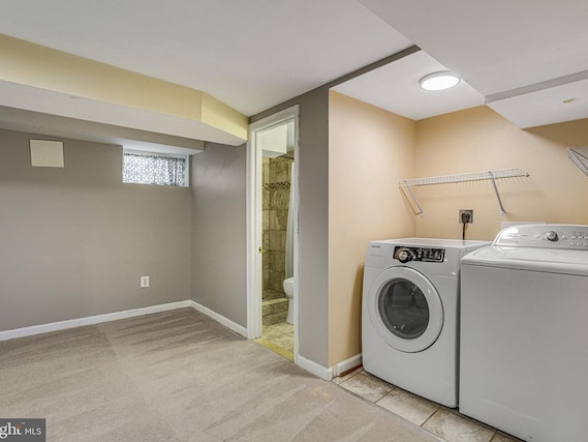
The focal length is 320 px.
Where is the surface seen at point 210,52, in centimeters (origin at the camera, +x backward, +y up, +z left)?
(-178, 94, 46)

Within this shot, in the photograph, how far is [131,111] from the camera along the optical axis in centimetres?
212

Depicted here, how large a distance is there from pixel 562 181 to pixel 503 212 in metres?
0.40

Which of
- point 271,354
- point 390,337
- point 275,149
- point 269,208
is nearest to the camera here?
point 390,337

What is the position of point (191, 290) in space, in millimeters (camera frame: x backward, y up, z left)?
(-4017, -871, 1278)

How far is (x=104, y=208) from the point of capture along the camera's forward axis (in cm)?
348

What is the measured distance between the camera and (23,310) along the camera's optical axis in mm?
3065

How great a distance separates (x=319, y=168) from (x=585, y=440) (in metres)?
1.95

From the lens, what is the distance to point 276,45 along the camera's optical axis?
169 cm

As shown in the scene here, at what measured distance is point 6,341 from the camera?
9.65 ft

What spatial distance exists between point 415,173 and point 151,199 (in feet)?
9.59

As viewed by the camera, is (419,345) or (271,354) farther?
(271,354)

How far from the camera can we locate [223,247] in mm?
3354

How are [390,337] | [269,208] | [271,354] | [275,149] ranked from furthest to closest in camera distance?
[269,208], [275,149], [271,354], [390,337]

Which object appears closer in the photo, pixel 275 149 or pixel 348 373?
pixel 348 373

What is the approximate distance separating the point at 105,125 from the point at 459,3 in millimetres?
3147

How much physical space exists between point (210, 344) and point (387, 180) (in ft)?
6.87

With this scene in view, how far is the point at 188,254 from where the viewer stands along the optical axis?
4028 millimetres

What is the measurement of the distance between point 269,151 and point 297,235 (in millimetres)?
1445

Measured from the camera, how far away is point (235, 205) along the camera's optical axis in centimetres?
317

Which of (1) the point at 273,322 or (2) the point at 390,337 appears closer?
(2) the point at 390,337

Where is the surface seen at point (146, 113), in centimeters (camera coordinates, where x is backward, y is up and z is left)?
(-215, 72, 99)

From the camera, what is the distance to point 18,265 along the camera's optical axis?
3.05 metres
